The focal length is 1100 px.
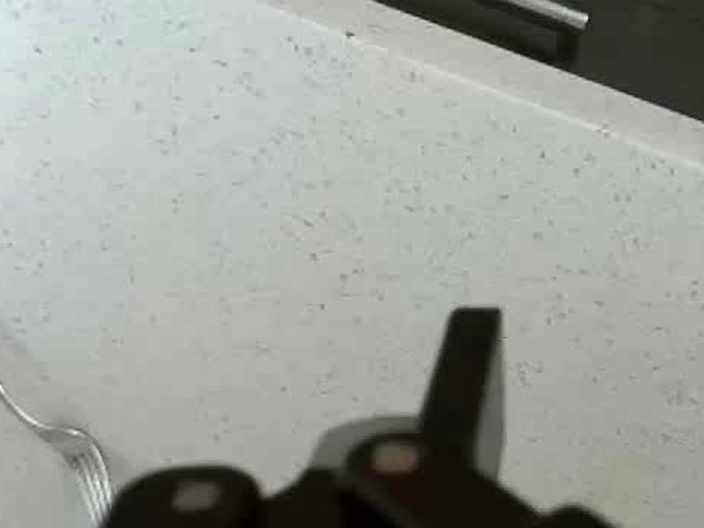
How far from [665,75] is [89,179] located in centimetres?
27.4

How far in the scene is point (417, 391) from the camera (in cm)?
54.5

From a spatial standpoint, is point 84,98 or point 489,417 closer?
point 489,417

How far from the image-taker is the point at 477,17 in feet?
1.63

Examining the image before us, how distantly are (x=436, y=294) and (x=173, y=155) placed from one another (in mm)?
133

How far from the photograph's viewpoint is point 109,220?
0.56m

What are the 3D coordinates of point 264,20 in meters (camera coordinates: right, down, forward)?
(-0.034, -0.099, 0.464)

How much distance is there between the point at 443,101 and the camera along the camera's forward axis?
45.0 cm

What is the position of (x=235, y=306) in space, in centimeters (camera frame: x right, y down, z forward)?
(-5.4, 2.0, 55.9)

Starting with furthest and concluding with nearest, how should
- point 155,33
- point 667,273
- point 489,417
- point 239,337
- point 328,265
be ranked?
point 239,337 → point 328,265 → point 155,33 → point 667,273 → point 489,417

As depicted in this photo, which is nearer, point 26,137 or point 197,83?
point 197,83

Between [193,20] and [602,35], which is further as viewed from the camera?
[602,35]

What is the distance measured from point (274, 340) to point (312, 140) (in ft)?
0.39

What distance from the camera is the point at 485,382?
13.6 cm

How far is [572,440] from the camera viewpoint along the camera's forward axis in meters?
0.52

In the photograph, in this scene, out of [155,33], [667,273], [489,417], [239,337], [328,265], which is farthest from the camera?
[239,337]

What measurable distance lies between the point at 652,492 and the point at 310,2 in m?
0.28

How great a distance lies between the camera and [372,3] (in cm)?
46.6

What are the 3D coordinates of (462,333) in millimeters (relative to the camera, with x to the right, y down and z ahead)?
(15, 9, 148)

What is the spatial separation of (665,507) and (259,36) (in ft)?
0.95

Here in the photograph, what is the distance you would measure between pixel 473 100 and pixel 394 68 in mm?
34

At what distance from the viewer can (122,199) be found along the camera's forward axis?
0.55 metres

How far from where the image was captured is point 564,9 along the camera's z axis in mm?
483
